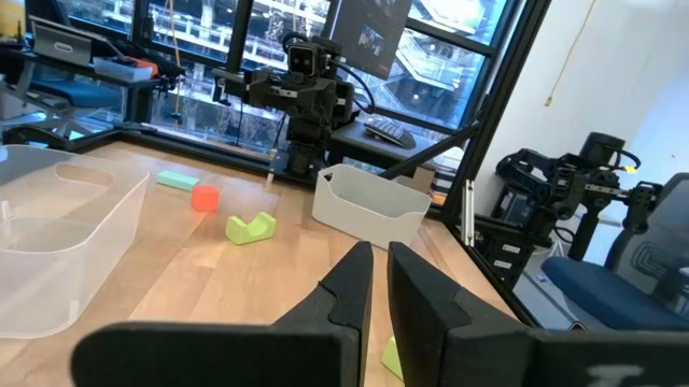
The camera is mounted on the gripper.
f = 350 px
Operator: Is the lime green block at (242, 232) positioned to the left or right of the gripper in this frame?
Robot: Left
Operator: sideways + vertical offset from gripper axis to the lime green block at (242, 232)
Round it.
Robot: Left 15 centimetres, down 15 centimetres
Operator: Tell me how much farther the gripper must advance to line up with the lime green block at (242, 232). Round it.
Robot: 33 centimetres
